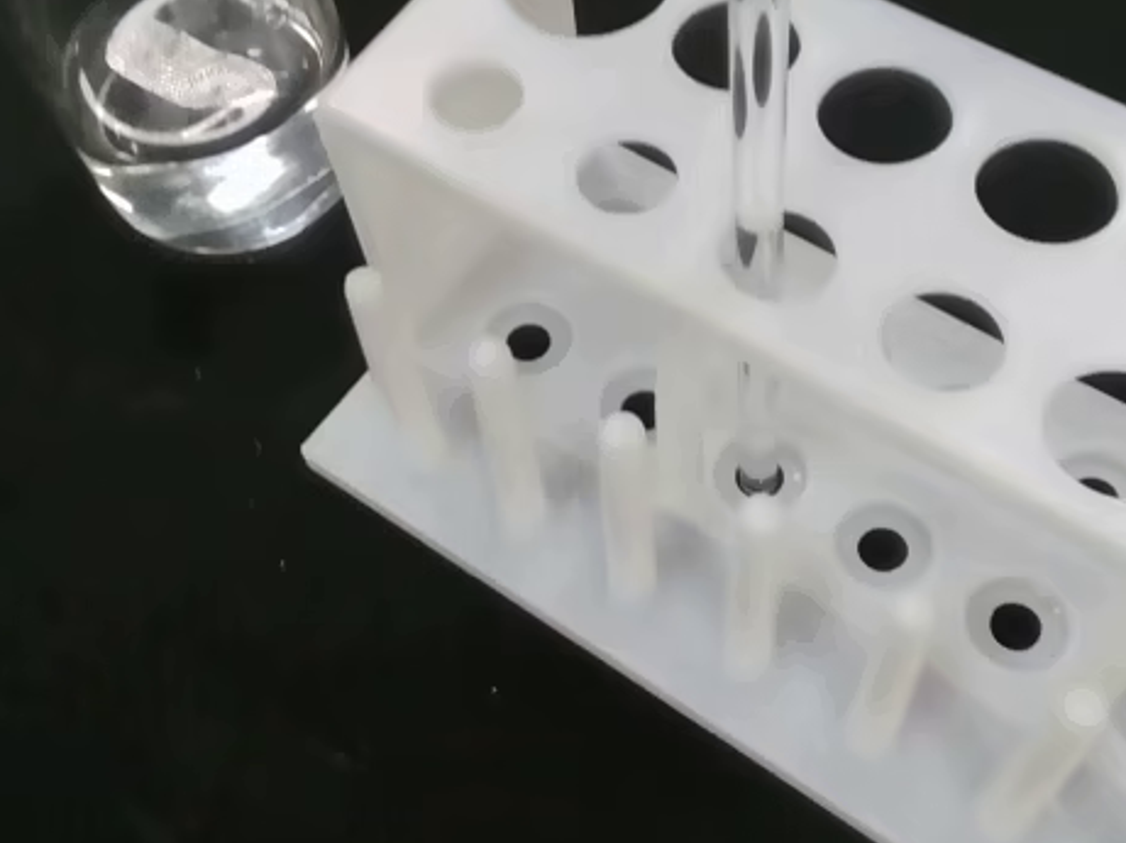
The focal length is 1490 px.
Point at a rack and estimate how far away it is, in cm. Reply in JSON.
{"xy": [897, 406], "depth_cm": 21.5}
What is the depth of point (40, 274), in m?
0.344
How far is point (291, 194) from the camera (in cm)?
33.4
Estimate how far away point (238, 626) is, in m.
0.300
